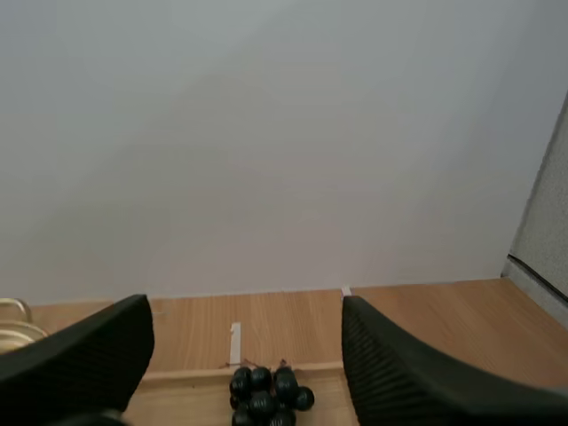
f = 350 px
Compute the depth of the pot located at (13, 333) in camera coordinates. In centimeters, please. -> 33.6 cm
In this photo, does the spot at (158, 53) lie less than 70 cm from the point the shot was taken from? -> Yep
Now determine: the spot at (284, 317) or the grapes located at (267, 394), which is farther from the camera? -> The spot at (284, 317)
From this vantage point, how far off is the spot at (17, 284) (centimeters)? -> 46.2 cm
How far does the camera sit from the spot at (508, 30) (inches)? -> 15.0 in
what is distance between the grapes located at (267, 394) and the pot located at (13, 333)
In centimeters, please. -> 25.9 cm
